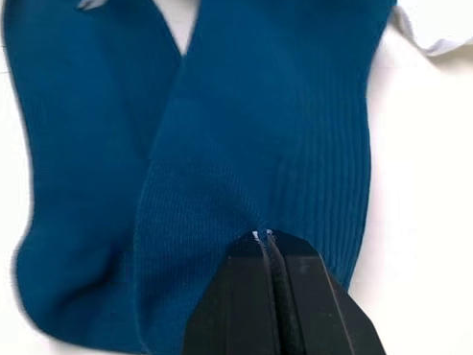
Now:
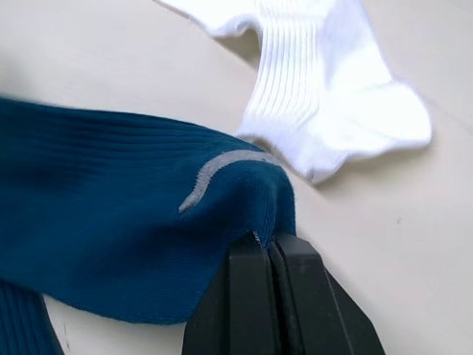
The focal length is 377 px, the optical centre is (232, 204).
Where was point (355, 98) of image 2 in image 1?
out of view
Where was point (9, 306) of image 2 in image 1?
[170, 77]
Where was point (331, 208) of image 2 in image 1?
[445, 77]
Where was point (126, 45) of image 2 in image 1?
out of view
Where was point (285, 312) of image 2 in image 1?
on the gripper
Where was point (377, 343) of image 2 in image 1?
on the gripper
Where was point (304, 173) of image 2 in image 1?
[428, 44]
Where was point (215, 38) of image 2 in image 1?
out of view
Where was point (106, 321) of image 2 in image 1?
hidden
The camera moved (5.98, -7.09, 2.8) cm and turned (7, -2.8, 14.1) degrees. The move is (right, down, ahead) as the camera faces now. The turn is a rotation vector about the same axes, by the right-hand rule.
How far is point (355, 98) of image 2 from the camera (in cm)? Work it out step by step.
Match in image 1: out of view, so can't triangulate
Depth ≈ 19.6 cm
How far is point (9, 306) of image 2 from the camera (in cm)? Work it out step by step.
Match in image 1: (170, 77)
Lens distortion: small
With the camera's turn undone = (170, 77) rotated by (-7, 2.8, -14.1) degrees = (168, 143)
Parallax in y = 143 - 306 = -163 px
Pixels from centre = 143 - 204 = -61 px
Depth = (focal length · move down - pixels from centre · move ahead) / parallax = (377 · (-7.09) - (-61) · 2.8) / (-163) = (-2672.93 - (-170.8)) / (-163) = -2502.13 / (-163) = 15.4 cm
